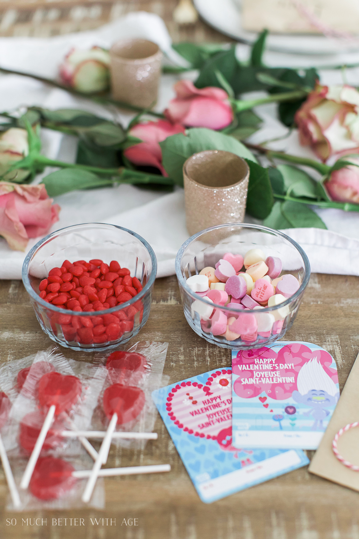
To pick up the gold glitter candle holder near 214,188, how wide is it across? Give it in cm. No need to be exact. Something like 5 centimetres.
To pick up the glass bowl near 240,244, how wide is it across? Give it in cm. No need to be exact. Something like 10 centimetres.
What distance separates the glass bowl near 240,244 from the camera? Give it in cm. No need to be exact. It's 56 centimetres away.
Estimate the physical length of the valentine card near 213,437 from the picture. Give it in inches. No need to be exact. My estimate is 4 inches.
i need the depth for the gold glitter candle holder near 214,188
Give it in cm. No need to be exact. About 54 centimetres from the camera.
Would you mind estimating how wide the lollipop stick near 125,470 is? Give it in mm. The lollipop stick near 125,470: about 4 millimetres.
